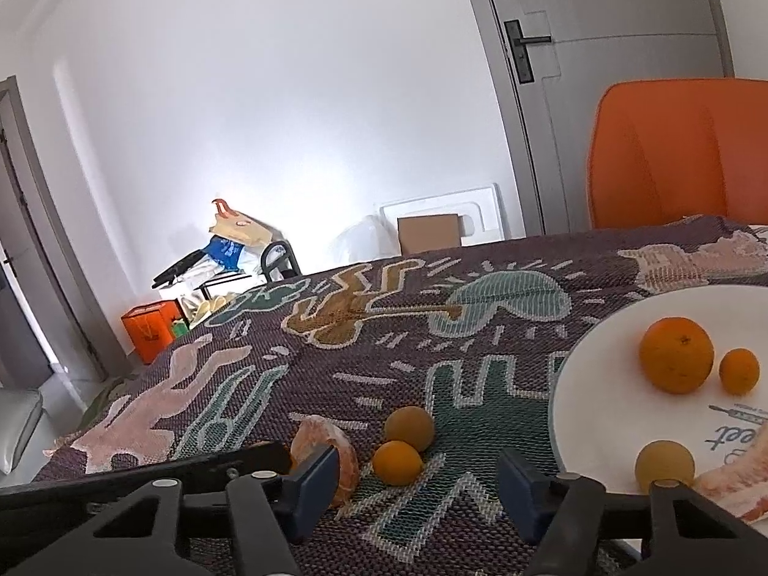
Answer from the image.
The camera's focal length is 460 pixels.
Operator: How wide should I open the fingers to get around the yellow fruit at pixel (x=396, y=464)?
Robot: Best guess: 25 mm.
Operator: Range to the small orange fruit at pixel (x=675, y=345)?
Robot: 210 mm from the camera.
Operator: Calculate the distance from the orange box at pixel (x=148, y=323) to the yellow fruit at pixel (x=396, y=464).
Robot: Roughly 2539 mm.
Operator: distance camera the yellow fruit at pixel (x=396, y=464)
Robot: It's roughly 228 mm from the lens.
